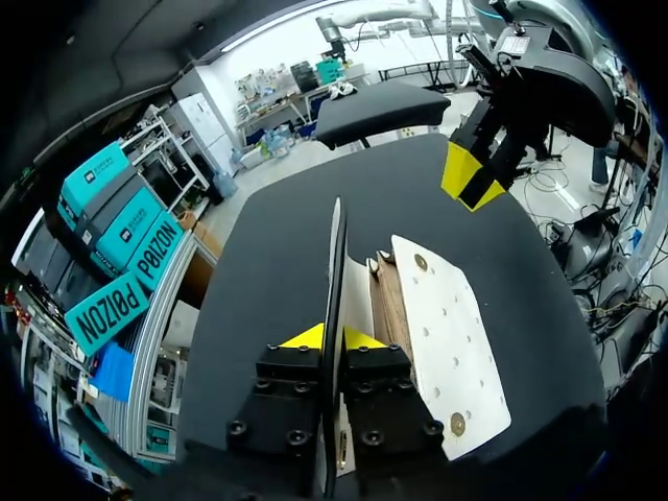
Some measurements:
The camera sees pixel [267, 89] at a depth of 12.6 feet.
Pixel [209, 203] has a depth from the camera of 11.4 feet.
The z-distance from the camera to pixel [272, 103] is 13.3 feet.
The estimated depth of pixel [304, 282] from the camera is 1.2 feet.
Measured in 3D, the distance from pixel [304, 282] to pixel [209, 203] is 12.8 feet.
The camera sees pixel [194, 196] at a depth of 10.6 feet.
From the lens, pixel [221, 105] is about 11.9 feet away.
